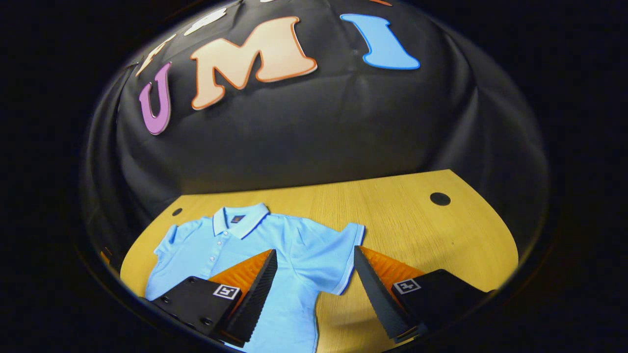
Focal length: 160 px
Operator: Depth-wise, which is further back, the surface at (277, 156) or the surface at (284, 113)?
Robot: The surface at (277, 156) is the farther one.
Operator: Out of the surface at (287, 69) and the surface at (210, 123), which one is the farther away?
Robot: That's the surface at (210, 123).
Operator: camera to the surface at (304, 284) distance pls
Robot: It's about 0.191 m away.
